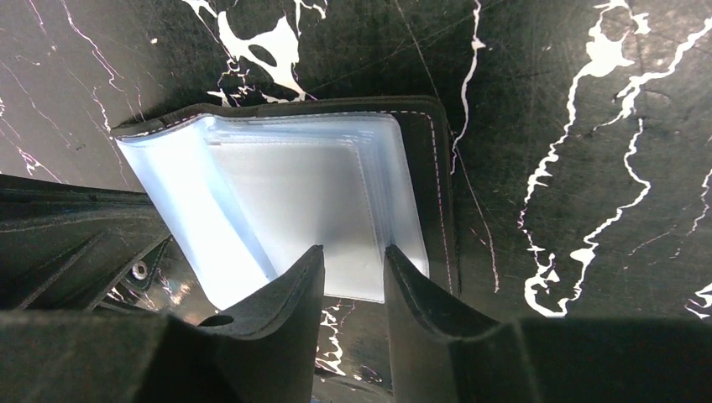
(1) What is the true 3D distance from point (190, 278) to point (229, 30), in centimeters? Reply in plain English.
Solution: As the crow flies, point (190, 278) to point (229, 30) is 19.0 cm.
(2) Report the depth value at point (229, 30). Use centimeters. Reply in plain English.
Solution: The camera sees point (229, 30) at a depth of 11.3 cm.
(3) Compare point (400, 192) with point (558, 66): which one is closer to the camera? Reply in plain English.
Solution: Checking point (400, 192) against point (558, 66), the one with less depth is point (558, 66).
(4) Quick one: depth of point (691, 23), in centimeters? Reply in plain English.
Solution: Along the camera's viewing axis, point (691, 23) is 7.6 cm out.
